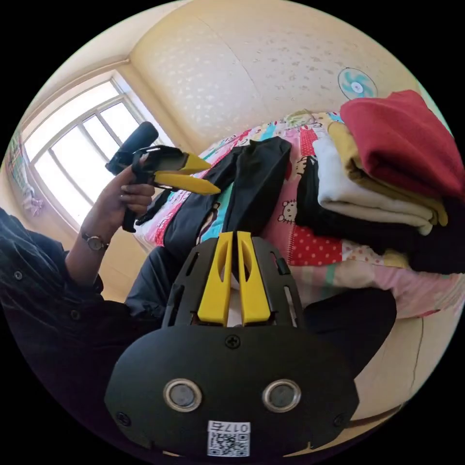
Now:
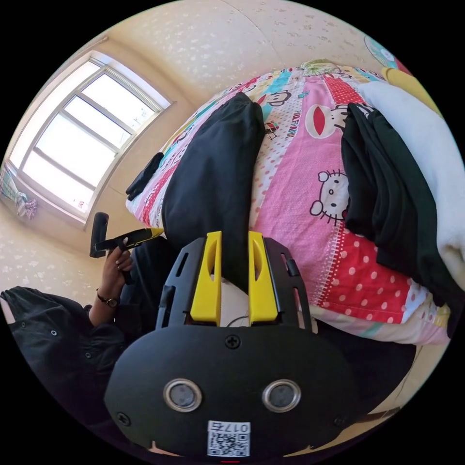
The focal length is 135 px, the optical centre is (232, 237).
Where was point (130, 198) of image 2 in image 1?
[138, 223]
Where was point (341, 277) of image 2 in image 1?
[296, 246]
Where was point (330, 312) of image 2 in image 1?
[295, 267]
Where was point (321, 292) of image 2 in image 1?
[287, 256]
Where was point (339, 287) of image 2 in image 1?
[296, 251]
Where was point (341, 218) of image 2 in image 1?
[293, 221]
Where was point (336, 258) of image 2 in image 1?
[291, 238]
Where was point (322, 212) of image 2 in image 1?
[283, 219]
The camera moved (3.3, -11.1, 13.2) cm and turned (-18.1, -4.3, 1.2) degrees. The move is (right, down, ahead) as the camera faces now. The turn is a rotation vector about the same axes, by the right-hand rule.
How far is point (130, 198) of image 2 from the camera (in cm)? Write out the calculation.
In image 1: (138, 223)
Lens distortion: too large to triangulate
Estimated depth ≈ 74.2 cm
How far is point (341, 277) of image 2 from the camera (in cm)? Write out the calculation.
In image 1: (296, 246)
Lens distortion: too large to triangulate
Estimated depth ≈ 11.7 cm
